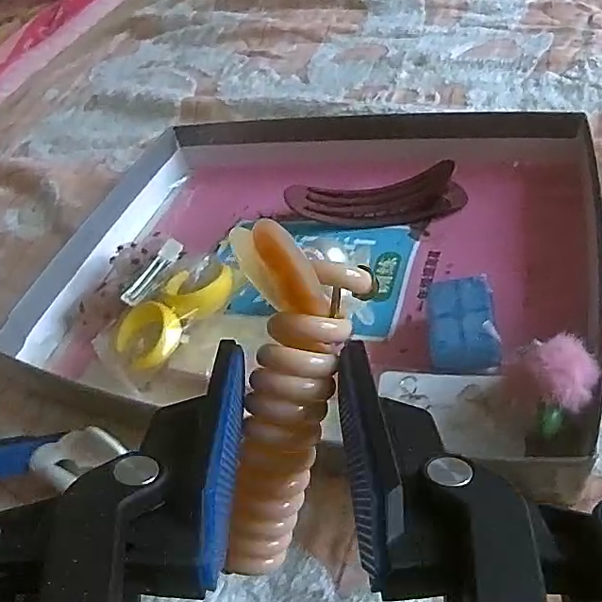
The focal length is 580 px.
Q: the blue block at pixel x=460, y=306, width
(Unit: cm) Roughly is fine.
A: 3 cm
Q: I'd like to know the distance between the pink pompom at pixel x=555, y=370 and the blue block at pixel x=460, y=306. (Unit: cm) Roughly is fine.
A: 6 cm
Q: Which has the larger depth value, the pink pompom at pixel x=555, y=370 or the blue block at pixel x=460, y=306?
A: The blue block
